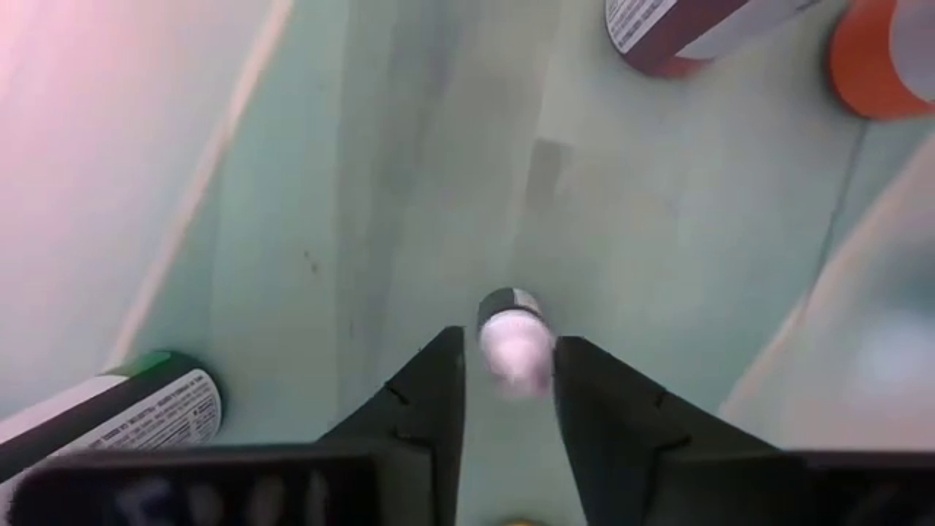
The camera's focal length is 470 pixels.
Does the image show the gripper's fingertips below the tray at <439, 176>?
Yep.
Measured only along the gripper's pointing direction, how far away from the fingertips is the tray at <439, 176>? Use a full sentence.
Looking down the gripper's axis, the fingertips are behind the tray at <439, 176> by 4.0 centimeters.
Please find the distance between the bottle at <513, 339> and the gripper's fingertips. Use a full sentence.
The bottle at <513, 339> sits 1.0 centimeters from the gripper's fingertips.
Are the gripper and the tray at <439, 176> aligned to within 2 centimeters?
Nope.
